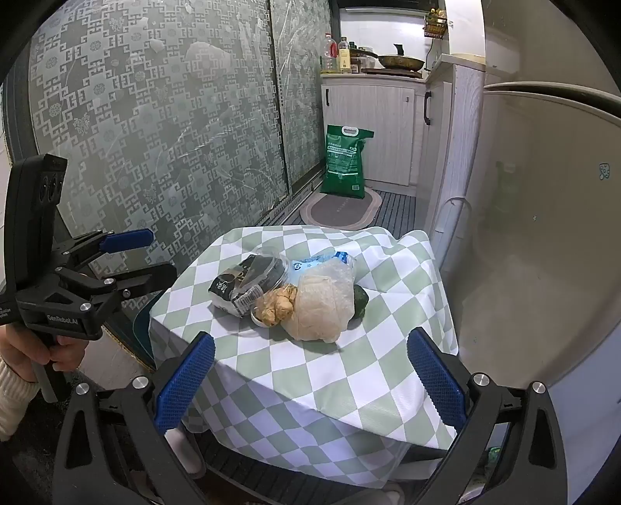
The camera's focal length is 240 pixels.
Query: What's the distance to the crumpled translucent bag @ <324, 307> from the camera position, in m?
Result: 0.188
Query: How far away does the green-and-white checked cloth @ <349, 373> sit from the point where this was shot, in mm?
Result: 175
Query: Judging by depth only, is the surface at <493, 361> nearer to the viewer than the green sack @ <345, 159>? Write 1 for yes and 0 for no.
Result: 1
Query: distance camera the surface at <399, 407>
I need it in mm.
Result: 142
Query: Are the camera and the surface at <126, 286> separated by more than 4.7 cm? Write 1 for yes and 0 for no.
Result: 1
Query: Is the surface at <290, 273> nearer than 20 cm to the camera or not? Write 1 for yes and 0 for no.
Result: 0
